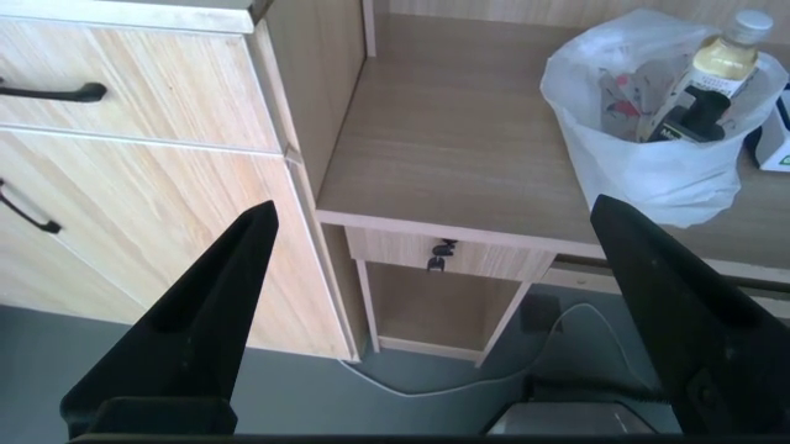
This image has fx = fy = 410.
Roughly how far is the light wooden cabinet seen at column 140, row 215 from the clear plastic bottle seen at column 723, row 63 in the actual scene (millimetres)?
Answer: 749 mm.
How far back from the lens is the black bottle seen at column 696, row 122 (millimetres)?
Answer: 447 mm.
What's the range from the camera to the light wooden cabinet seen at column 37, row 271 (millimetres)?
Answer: 837 mm.
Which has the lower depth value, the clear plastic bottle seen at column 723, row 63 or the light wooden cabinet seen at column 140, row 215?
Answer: The clear plastic bottle.
